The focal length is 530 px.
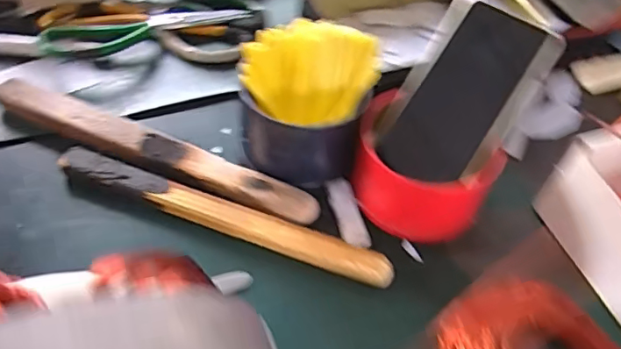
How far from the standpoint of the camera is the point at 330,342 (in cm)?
37.7

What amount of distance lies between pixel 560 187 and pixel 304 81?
21.1 centimetres

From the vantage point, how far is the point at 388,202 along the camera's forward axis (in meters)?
0.39

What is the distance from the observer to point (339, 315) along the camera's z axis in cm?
38.2

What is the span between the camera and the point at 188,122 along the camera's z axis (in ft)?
1.56

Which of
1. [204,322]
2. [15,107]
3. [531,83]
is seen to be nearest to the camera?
[204,322]

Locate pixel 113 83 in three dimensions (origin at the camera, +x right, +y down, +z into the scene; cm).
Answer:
(-18.4, -8.5, 49.8)

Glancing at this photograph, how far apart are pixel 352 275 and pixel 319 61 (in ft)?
0.54

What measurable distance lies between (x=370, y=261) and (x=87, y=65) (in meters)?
0.33

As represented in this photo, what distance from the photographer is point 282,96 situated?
41.4 centimetres

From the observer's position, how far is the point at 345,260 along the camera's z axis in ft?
1.25

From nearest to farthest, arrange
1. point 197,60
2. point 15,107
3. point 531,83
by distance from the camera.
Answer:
point 531,83
point 15,107
point 197,60

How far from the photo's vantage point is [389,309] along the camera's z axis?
383 millimetres

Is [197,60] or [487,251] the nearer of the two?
[487,251]

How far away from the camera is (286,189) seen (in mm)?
412

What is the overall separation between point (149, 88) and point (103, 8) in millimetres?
113

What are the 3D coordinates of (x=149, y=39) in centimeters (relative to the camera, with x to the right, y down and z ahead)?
(-15.9, -13.4, 52.8)

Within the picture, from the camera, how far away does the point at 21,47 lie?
0.50m

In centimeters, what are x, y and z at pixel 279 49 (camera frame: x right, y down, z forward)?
(-2.4, -9.7, 41.4)

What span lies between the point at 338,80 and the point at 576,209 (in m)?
0.20

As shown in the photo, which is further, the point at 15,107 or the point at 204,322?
the point at 15,107

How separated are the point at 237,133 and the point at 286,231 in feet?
0.39

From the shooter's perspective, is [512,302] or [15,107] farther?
[15,107]
